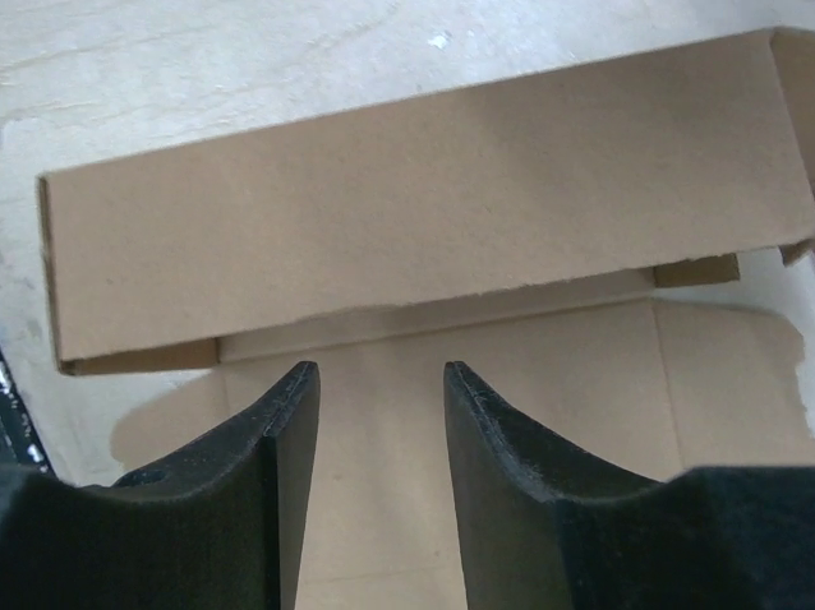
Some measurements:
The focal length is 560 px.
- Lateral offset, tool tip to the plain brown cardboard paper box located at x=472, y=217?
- 2.1 cm to the right
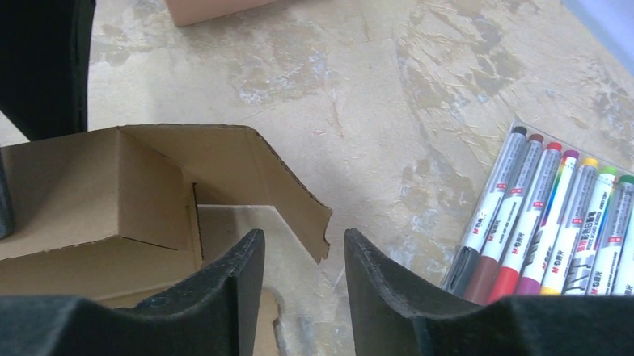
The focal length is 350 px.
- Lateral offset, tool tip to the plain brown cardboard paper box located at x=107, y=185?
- 7.3 cm to the left
